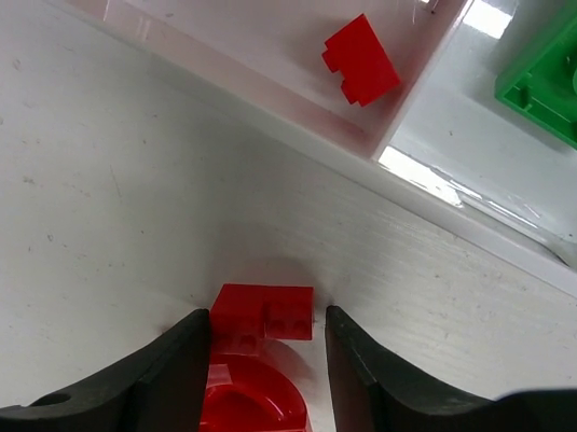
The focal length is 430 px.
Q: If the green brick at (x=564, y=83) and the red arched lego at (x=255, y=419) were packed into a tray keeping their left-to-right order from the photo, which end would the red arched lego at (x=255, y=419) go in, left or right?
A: Left.
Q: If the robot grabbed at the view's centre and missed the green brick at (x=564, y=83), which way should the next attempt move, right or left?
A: Right.
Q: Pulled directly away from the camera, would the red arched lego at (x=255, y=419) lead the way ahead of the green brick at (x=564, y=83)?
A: Yes.
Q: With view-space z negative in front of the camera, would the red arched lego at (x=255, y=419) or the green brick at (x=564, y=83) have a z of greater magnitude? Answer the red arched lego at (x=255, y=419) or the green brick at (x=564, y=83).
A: The red arched lego.
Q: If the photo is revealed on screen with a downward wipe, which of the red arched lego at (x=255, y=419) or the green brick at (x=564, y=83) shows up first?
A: The green brick.
